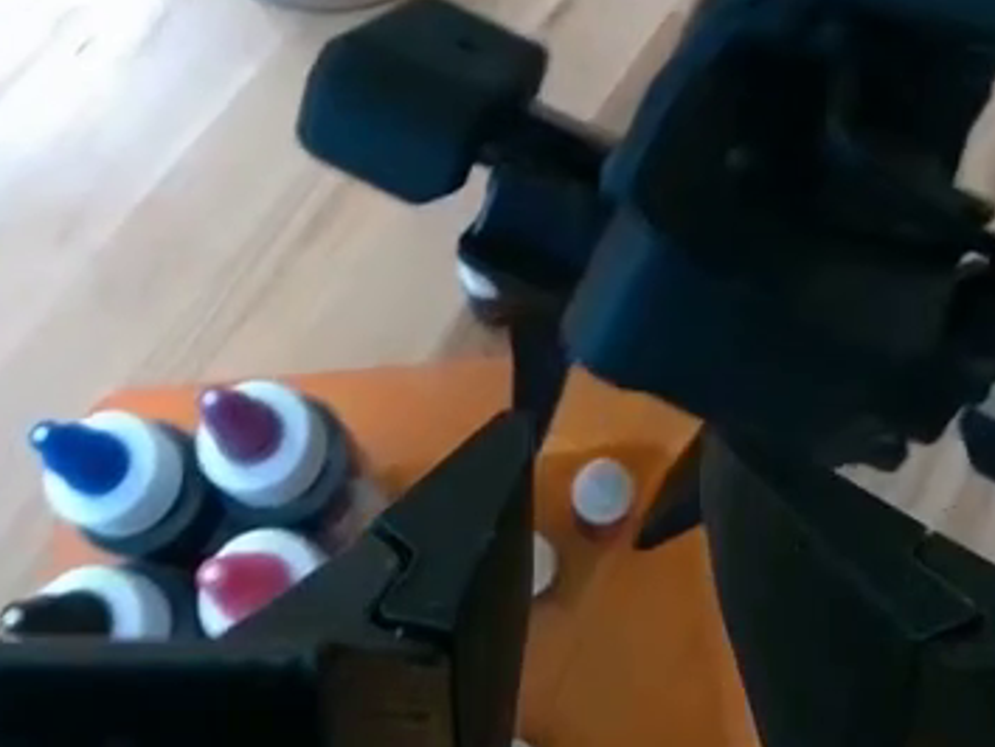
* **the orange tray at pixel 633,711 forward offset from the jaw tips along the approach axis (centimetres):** 12
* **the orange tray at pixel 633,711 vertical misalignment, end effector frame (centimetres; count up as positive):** -16
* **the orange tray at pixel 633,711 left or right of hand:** right
